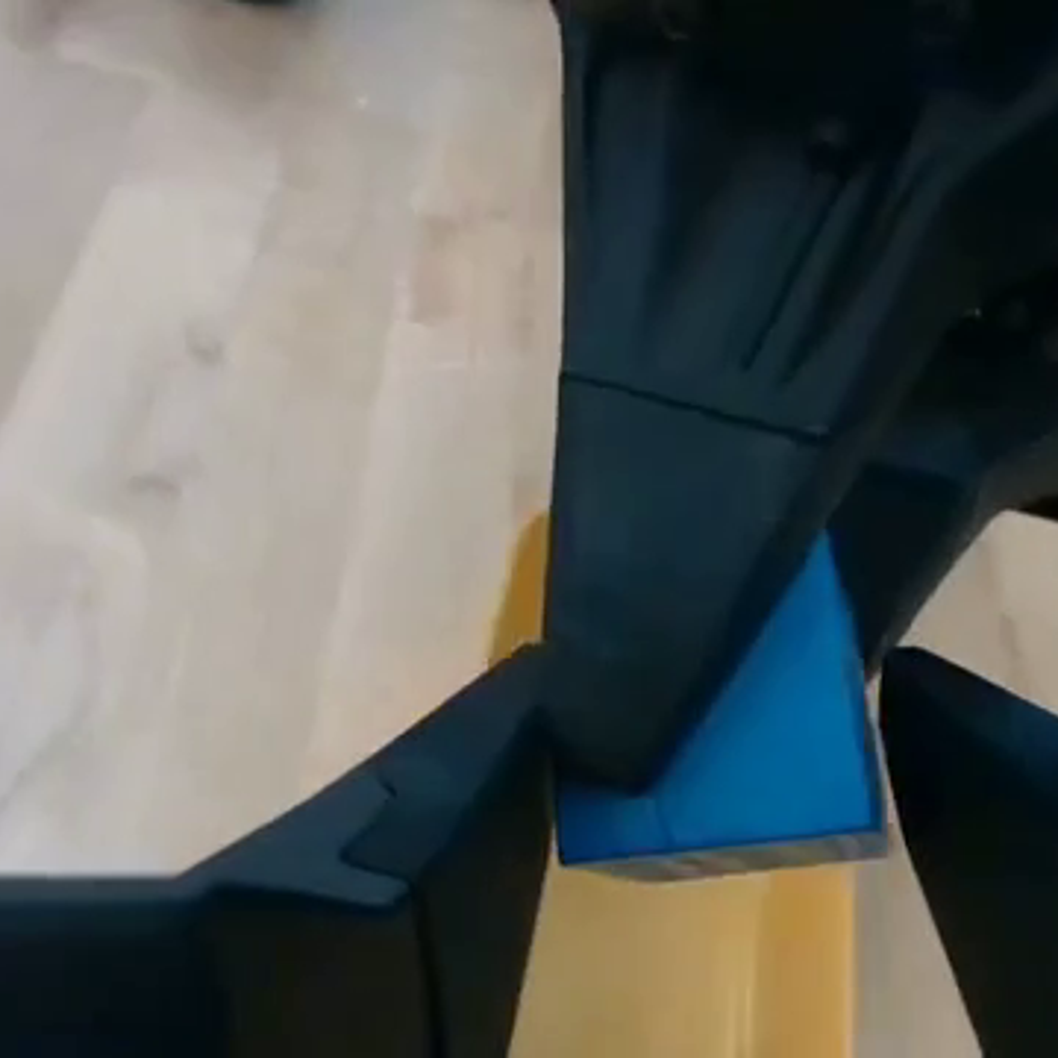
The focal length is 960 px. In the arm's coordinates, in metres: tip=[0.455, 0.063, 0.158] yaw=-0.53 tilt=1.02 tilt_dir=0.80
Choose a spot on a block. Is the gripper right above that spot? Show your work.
Block: pixel (724, 736)
Spot straight below the gripper: (724, 705)
Offset right in the picture ≈ -0.007 m
Offset up in the picture ≈ -0.010 m
Picture right, in the arm's axes = (cos(yaw), sin(yaw)) = (cos(-0.53), sin(-0.53)) = (0.863, -0.506)
Picture up, in the arm's axes = (-sin(yaw), cos(yaw)) = (0.506, 0.863)
Move = offset right × picture right + offset up × picture up = -0.007 × (0.863, -0.506) + (-0.010) × (0.506, 0.863) = (-0.011, -0.005) m
Goal = tip + move = (0.455, 0.063) + (-0.011, -0.005) = (0.444, 0.058) m
Length of the move = √((-0.011)² + (-0.005)²) = 0.012 m
Lined up (within 0.02 m)? 0.012 < 0.02, so yes
